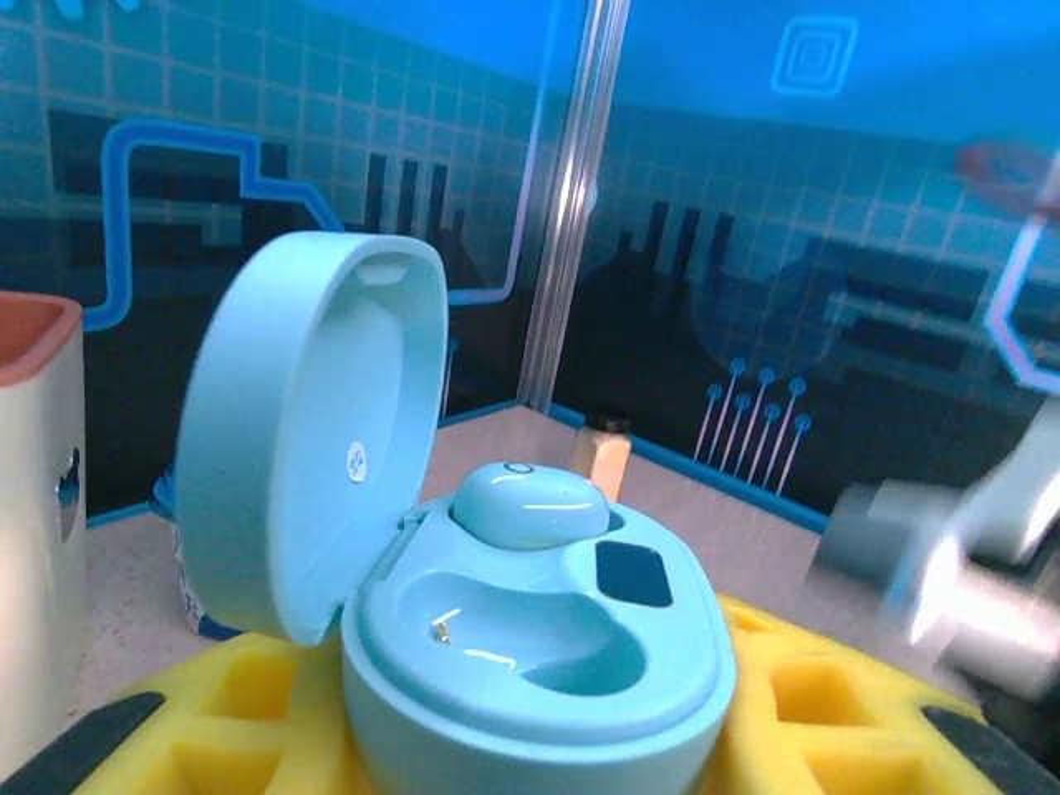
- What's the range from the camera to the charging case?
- The charging case sits about 66 mm away.
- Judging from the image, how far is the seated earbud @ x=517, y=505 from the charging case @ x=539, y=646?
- The distance is about 18 mm.
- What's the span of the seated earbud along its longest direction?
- 20 mm or so.
